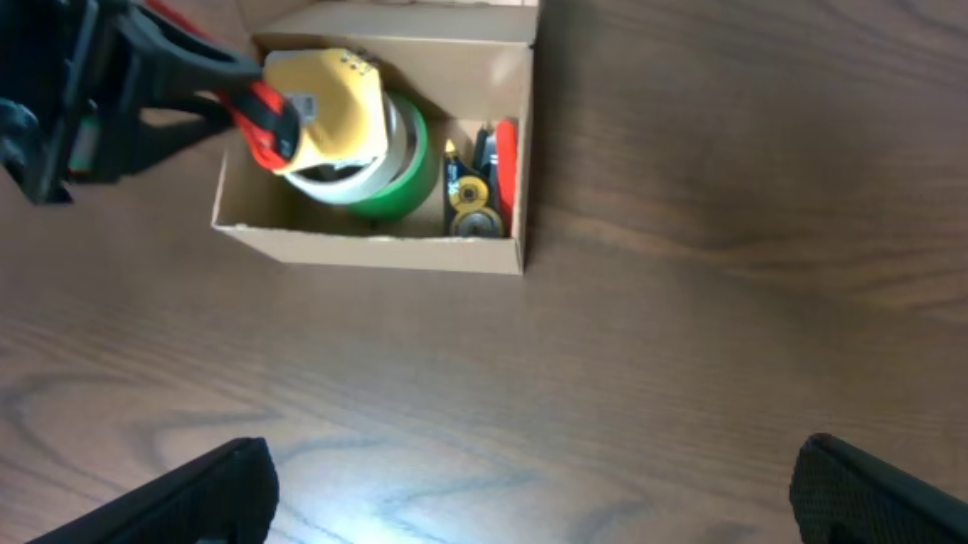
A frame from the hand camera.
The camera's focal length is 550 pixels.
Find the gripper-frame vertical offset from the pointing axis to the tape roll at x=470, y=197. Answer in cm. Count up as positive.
-4.2

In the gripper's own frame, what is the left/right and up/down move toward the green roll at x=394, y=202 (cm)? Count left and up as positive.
10.3, -4.6

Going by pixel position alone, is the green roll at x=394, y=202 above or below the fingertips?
above

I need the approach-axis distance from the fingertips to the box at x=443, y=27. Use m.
0.353

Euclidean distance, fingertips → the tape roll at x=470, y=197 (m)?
0.328

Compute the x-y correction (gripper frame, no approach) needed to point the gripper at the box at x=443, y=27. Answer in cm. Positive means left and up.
6.4, 7.3

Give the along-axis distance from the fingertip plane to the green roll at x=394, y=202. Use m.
0.320

